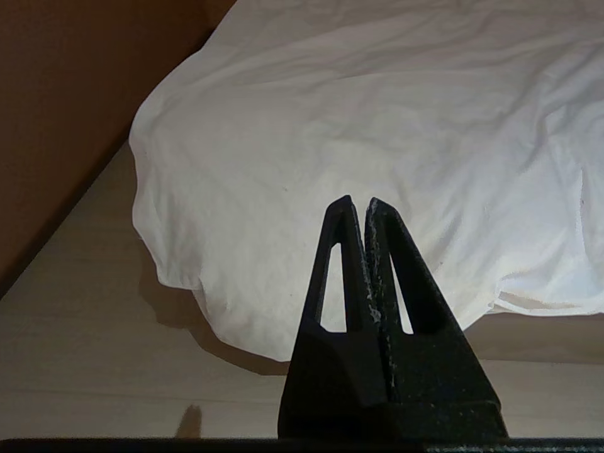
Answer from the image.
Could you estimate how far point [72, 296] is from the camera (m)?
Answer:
1.109 meters
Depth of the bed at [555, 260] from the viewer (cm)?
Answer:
49.2 centimeters
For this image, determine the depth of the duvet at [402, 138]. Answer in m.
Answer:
0.539 meters
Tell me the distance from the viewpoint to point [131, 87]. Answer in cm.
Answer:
167.0 centimeters
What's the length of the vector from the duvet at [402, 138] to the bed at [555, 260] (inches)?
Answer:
9.9 inches
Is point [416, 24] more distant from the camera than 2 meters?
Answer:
no
